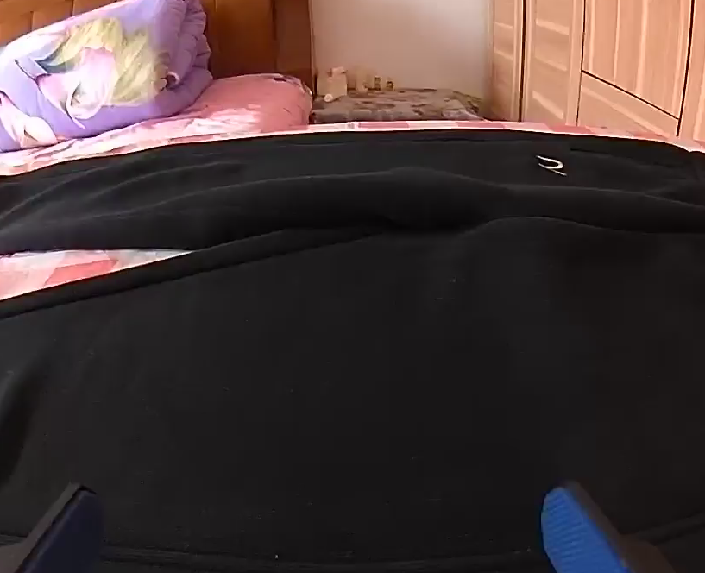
pixel (203, 24) vs pixel (420, 36) closest: pixel (203, 24)
pixel (544, 276) distance from viewpoint: 29.1 cm
pixel (429, 223) distance from pixel (420, 36): 166.9 cm
depth to pixel (429, 223): 34.3 cm
